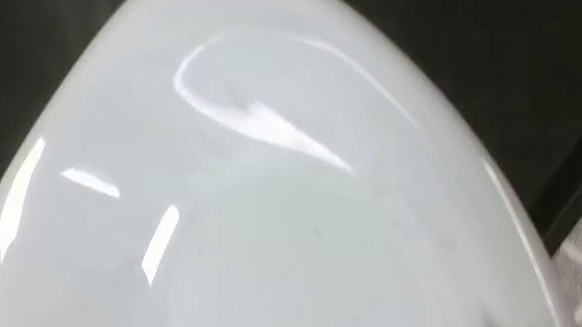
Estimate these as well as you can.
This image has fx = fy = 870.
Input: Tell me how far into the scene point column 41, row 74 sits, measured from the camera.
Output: 26.1 cm
